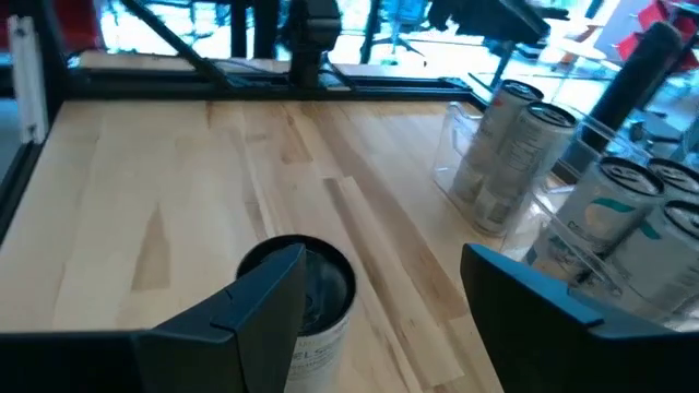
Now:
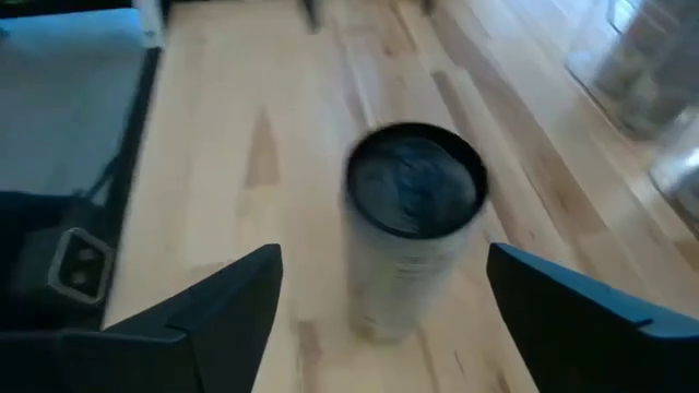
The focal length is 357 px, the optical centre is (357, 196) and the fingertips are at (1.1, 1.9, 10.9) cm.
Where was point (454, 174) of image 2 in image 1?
[330, 279]
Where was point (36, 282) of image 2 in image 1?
out of view
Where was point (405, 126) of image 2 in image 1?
[292, 236]
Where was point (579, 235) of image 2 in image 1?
[449, 318]
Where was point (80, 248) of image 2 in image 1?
out of view
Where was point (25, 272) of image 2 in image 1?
out of view
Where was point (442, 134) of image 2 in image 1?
[321, 245]
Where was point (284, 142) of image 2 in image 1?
[176, 243]
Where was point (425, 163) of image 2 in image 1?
[308, 268]
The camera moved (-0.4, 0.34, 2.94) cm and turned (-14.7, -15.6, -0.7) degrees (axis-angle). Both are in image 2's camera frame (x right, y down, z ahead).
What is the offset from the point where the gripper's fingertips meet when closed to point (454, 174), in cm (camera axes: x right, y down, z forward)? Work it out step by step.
Match in image 1: (330, 279)
Lens distortion: small
With the camera's turn undone = (330, 279) rotated by (14.7, 15.6, 0.7) degrees = (428, 186)
Parallax in x = 428 − 454 = -26 px
Pixels from centre = 428 − 357 = 71 px
Depth = (focal length × move right − pixels from centre × move ahead) / parallax = (357 × (-0.4) − 71 × 2.94) / (-26) = (-142.8 − 208.74) / (-26) = -351.54 / (-26) = 13.5 cm
Right of the camera = (x − centre x) × depth / focal length = (454 − 357) × 13.5 / 357 = 3.7 cm
Down from the camera = (y − centre y) × depth / focal length = (174 − 196) × 13.5 / 357 = -0.8 cm
From the fingertips = (right, down, depth) − fingertips = (3.7, -0.8, 13.5) − (1.1, 1.9, 10.9) = (2.6, -2.7, 2.6) cm
Would closing now pinch that exact spot? no
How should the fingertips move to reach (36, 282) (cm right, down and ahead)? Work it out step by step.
Match in image 1: out of view, so can't triangulate
Estimated depth ≈ 21.4 cm
Right of the camera ≈ -19.5 cm
Down from the camera ≈ 5.2 cm
From the fingertips = (right, down, depth) − fingertips = (-19.5, 5.2, 21.4) − (1.1, 1.9, 10.9) = (-20.6, 3.3, 10.5) cm
Would closing now pinch that exact spot? no
